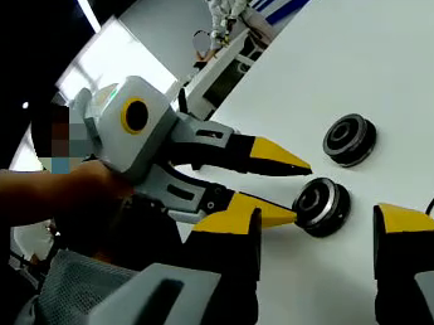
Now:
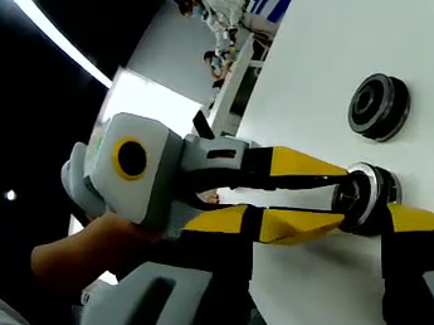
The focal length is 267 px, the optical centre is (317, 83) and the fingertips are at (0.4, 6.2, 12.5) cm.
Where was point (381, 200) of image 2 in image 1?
[334, 210]
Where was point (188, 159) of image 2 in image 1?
[178, 131]
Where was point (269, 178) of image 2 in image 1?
[247, 159]
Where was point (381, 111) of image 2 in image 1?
[351, 144]
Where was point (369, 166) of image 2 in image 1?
[331, 182]
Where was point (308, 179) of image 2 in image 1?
[279, 166]
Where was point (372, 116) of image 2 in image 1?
[343, 146]
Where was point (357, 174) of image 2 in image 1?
[320, 185]
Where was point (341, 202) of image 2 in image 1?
[301, 203]
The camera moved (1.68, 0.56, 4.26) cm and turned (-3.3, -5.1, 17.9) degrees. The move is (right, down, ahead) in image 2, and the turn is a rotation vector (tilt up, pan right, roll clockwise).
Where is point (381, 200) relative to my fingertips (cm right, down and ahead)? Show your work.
Match in image 1: (334, 210)
Lens distortion: large, but it has little effect on this depth
Corrected for the turn = (334, 210) rotated by (3.3, 5.1, -17.9) degrees = (393, 179)
Shift in y = 179 - 200 = -21 px
Pixels from centre = 179 - 83 = 96 px
Depth = (focal length * move down - pixels from centre * move ahead) / shift = (267 * 0.56 - 96 * 4.26) / (-21) = (149.52 - 408.96) / (-21) = -259.44 / (-21) = 12.4 cm
Right of the camera ≈ 3.3 cm
Down from the camera ≈ 5.9 cm
Offset = (right, down, depth) - fingertips = (3.3, 5.9, 12.4) - (0.4, 6.2, 12.5) = (2.9, -0.3, -0.1) cm
Between the fingers? maybe
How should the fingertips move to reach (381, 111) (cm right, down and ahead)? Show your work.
Match in image 1: (351, 144)
Lens distortion: too large to triangulate
Depth ≈ 15.2 cm
Right of the camera ≈ 3.8 cm
Down from the camera ≈ 1.6 cm
Offset = (right, down, depth) - fingertips = (3.8, 1.6, 15.2) - (0.4, 6.2, 12.5) = (3.4, -4.6, 2.7) cm
Between the fingers? no
